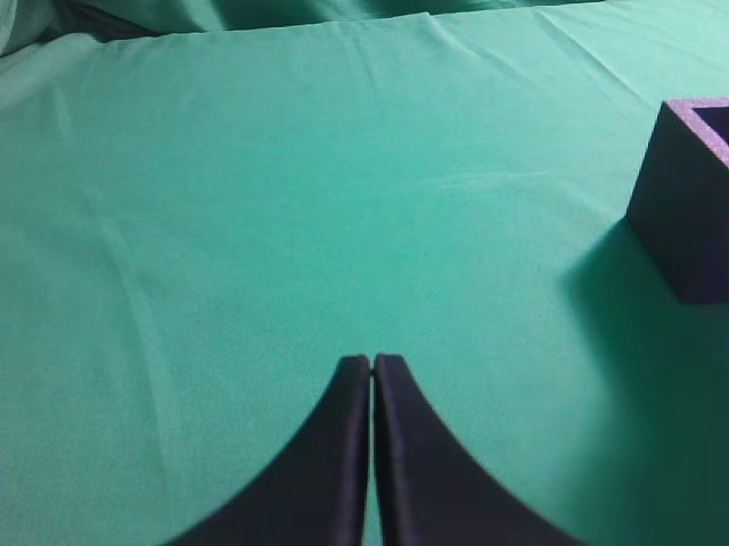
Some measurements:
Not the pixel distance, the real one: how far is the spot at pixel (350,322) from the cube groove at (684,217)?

0.179m

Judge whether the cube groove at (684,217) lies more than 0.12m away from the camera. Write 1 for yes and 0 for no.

1

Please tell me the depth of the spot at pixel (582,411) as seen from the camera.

0.251m

